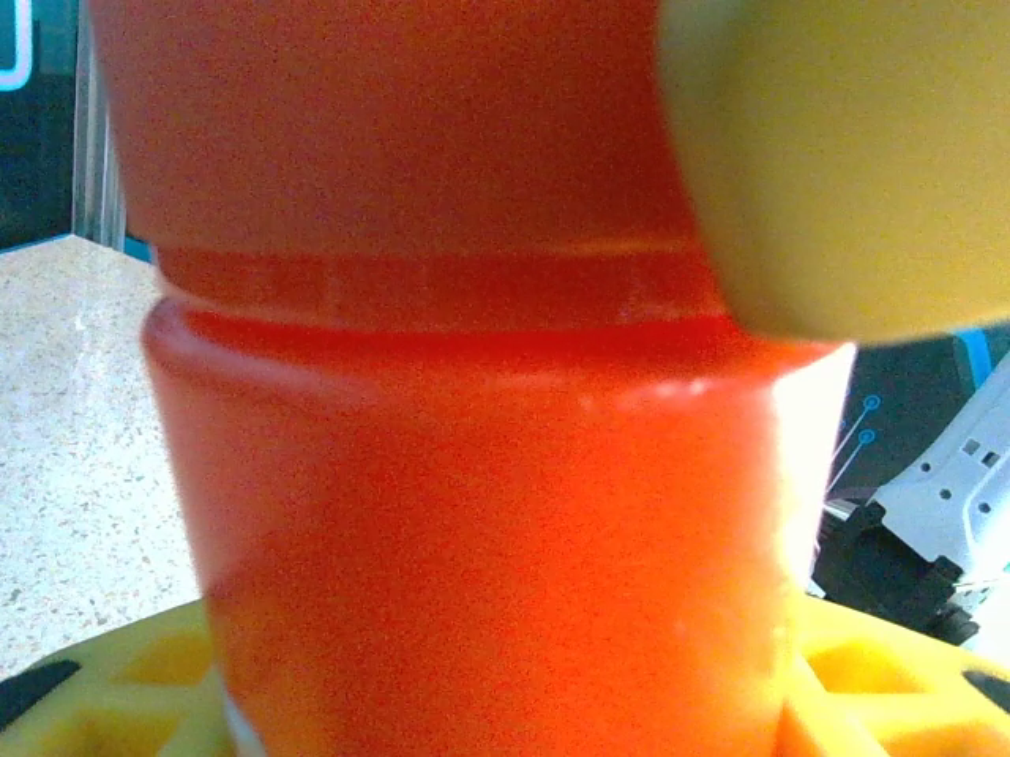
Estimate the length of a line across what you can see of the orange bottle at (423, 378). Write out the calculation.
Actual size ≈ 5.6 cm
Opposite edges: (153, 378), (843, 378)
Apparent size = 843 − 153 = 690 px
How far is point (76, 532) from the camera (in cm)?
34.9
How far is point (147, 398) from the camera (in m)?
0.470
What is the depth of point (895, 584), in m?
0.359
